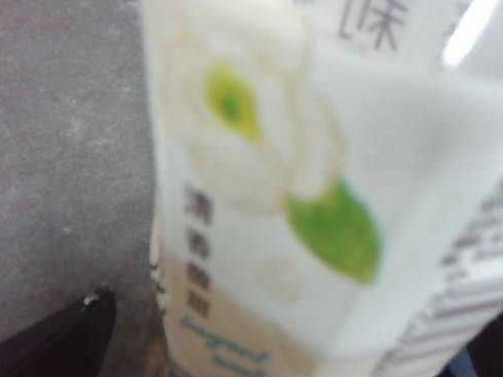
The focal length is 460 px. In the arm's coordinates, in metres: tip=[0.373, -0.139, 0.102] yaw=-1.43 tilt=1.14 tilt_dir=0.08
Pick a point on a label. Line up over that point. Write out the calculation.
Label: pixel (361, 198)
Where the gripper would land: (291, 297)
Offset right in the image ≈ 0.006 m
Offset up in the image ≈ -0.010 m (measured parallel to the ground, though from here the point appears above the landing spot)
Image right, in the arm's axes = (cos(yaw), sin(yaw)) = (cos(-1.43), sin(-1.43)) = (0.140, -0.990)
Image up, in the arm's axes = (-sin(yaw), cos(yaw)) = (0.990, 0.140)
Move = offset right × image right + offset up × image up = 0.006 × (0.140, -0.990) + (-0.010) × (0.990, 0.140) = (-0.009, -0.007) m
Target = tip + move = (0.373, -0.139) + (-0.009, -0.007) = (0.364, -0.146) m
Length of the move = √((-0.009)² + (-0.007)²) = 0.011 m
Lined up to begin with (within 0.02 m)? 0.011 < 0.02, so yes
